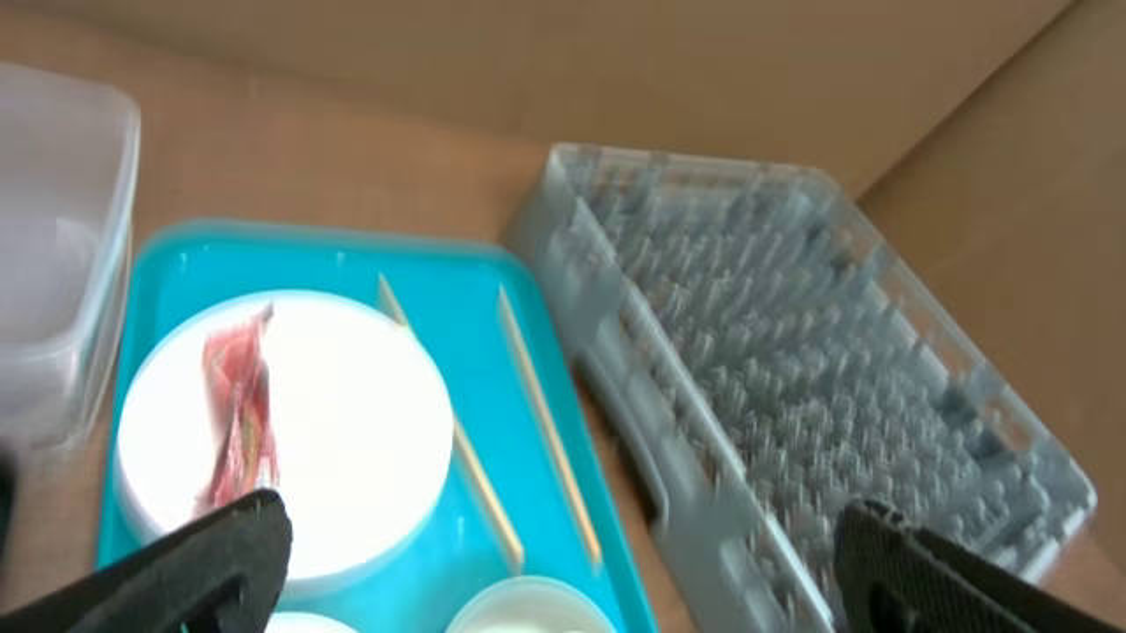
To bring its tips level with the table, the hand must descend 28.3 cm.
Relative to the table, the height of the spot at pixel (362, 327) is 2.1 cm.
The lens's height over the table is 36.8 cm.
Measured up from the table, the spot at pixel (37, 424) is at 3.0 cm.
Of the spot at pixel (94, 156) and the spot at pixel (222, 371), the spot at pixel (94, 156) is higher.
